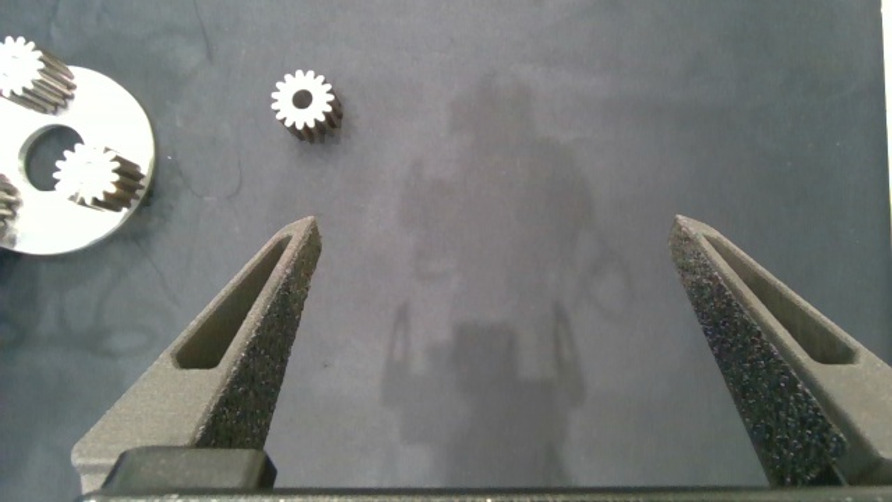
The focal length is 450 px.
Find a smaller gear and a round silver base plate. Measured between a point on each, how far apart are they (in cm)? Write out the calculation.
Smaller gear: at (304, 99), depth ~ 31.0 cm
Round silver base plate: at (57, 227), depth ~ 31.0 cm
Gap across the image ~ 19.3 cm
Depth gap = 31.0 - 31.0 = 0.0 cm
Straight-line distance = sqrt(gap across the image**2 + depth gap**2) = sqrt(19.3**2 + 0.0**2) = 19.3 cm
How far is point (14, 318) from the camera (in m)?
0.31
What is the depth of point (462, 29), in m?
0.34
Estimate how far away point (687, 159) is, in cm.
32.0
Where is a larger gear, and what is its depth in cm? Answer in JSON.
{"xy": [35, 75], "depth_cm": 29.8}
